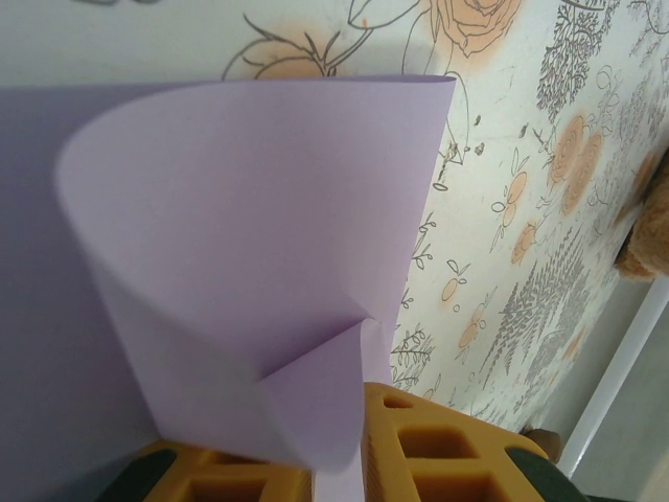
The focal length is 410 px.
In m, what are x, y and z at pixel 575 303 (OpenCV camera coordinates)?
(0.211, 0.045, 0.350)

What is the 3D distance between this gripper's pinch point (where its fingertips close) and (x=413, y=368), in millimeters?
50

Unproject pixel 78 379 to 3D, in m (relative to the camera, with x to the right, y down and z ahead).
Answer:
(-0.034, 0.017, 0.055)

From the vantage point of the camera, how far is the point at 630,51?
0.17m

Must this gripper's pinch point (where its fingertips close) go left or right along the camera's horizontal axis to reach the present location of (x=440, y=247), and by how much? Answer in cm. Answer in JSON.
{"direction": "right", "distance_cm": 2.9}

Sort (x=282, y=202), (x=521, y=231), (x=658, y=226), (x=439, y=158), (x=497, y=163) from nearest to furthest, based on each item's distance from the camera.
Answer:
(x=282, y=202) < (x=439, y=158) < (x=497, y=163) < (x=521, y=231) < (x=658, y=226)

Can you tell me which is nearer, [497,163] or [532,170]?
[497,163]

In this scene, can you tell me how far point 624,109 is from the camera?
20.2cm

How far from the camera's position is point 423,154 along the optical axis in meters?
0.09

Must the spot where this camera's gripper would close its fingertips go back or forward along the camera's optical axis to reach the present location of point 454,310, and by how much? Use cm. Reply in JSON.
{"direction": "forward", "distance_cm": 4.8}

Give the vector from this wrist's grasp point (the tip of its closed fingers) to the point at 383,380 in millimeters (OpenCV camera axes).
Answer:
(13, 0, 18)

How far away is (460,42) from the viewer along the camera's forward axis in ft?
0.27

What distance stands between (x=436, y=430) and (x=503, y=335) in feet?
0.50

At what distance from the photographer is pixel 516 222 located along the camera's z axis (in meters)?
0.15

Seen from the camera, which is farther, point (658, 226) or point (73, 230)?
point (658, 226)

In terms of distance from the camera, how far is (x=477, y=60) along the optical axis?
8.9cm

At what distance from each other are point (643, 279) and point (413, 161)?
452 mm

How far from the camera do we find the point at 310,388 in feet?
0.28

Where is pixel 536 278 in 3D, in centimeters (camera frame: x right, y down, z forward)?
(10.6, 1.4, 20.9)

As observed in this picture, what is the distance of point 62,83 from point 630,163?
0.33 meters

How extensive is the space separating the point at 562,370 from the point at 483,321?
42.0 centimetres

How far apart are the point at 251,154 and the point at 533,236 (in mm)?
152

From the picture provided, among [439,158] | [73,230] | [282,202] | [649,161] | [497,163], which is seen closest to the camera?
[73,230]

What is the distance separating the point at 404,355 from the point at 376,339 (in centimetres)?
2.3

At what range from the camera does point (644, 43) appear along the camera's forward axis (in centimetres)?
18.0

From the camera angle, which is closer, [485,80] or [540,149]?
[485,80]

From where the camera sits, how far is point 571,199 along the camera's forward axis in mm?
196
